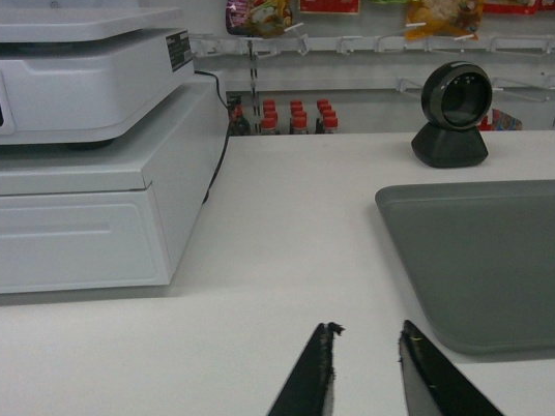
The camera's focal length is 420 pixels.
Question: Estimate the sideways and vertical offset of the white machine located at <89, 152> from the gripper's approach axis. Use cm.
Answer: left 17.9 cm / down 2.9 cm

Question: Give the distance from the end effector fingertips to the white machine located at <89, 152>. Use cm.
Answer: 28.8 cm

